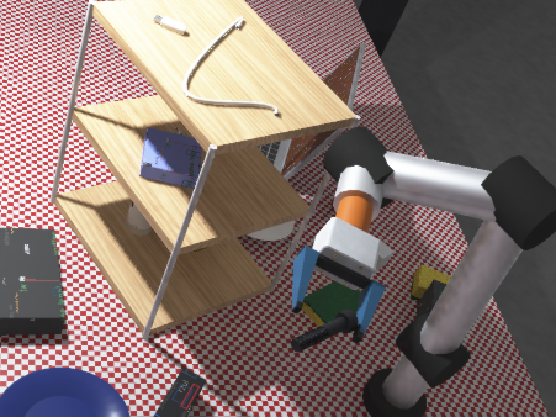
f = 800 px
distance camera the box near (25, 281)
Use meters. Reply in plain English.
It's roughly 1.19 m from the lens.

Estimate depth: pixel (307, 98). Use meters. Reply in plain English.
Close to 1.14 m.

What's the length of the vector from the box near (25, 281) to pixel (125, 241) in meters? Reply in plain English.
Roughly 0.20 m.

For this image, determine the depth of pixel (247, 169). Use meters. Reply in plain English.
It's roughly 1.29 m from the lens.

